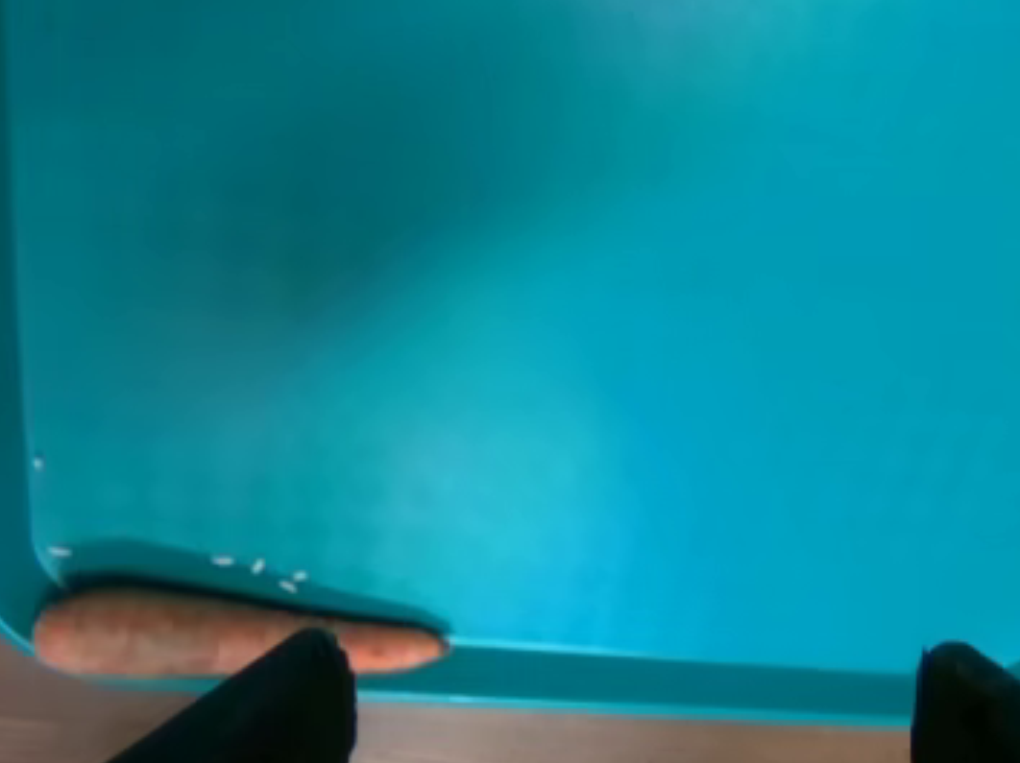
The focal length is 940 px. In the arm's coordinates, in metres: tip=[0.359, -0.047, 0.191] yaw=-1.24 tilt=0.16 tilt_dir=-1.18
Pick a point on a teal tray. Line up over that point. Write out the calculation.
Teal tray: pixel (638, 226)
Spot straight below the gripper: (527, 177)
Offset right in the image ≈ 0.032 m
Offset up in the image ≈ -0.016 m
Image right, in the arm's axes = (cos(yaw), sin(yaw)) = (cos(-1.24), sin(-1.24)) = (0.325, -0.946)
Image up, in the arm's axes = (-sin(yaw), cos(yaw)) = (0.946, 0.325)
Move = offset right × image right + offset up × image up = 0.032 × (0.325, -0.946) + (-0.016) × (0.946, 0.325) = (-0.005, -0.035) m
New position = tip + move = (0.359, -0.047) + (-0.005, -0.035) = (0.354, -0.082) m
Distance to move = √((-0.005)² + (-0.035)²) = 0.035 m
Lined up before the move (within 0.02 m)? 0.035 ≥ 0.02, so no
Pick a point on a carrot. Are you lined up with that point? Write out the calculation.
Carrot: pixel (119, 631)
Spot straight below the gripper: (527, 177)
Offset right in the image ≈ -0.134 m
Offset up in the image ≈ -0.136 m
Image right, in the arm's axes = (cos(yaw), sin(yaw)) = (cos(-1.24), sin(-1.24)) = (0.325, -0.946)
Image up, in the arm's axes = (-sin(yaw), cos(yaw)) = (0.946, 0.325)
Move = offset right × image right + offset up × image up = -0.134 × (0.325, -0.946) + (-0.136) × (0.946, 0.325) = (-0.172, 0.083) m
New position = tip + move = (0.359, -0.047) + (-0.172, 0.083) = (0.187, 0.036) m
Distance to move = √((-0.172)² + 0.083²) = 0.191 m
Lined up (within 0.02 m)? 0.191 ≥ 0.02, so no
